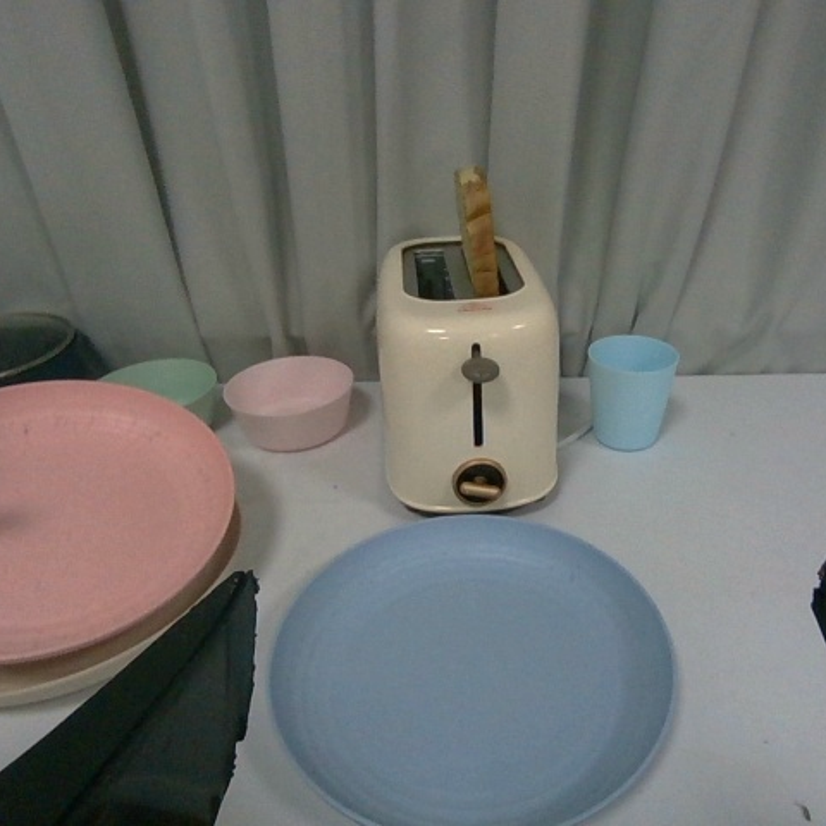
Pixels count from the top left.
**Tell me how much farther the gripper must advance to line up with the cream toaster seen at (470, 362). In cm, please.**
32.6 centimetres

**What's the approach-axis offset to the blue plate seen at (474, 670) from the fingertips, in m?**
0.193 metres

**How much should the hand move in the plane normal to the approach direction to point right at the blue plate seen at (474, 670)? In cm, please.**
0.3 centimetres to the right and 25.1 centimetres down

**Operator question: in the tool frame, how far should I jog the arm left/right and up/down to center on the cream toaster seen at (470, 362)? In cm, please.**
0.2 centimetres to the right and 11.9 centimetres down

